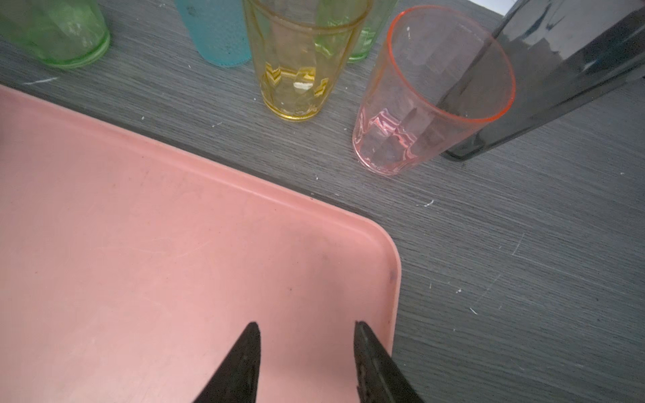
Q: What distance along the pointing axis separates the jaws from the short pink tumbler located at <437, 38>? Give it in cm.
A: 12.7 centimetres
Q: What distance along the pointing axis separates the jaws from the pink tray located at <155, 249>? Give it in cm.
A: 6.7 centimetres
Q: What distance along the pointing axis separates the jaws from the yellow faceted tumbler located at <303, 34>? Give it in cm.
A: 9.2 centimetres
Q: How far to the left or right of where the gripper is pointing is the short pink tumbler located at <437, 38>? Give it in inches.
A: right by 3.6 inches
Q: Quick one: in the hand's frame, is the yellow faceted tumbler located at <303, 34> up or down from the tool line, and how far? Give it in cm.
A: up by 11.0 centimetres
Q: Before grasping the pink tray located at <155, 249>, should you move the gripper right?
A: no
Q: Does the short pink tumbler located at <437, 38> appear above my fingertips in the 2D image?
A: yes
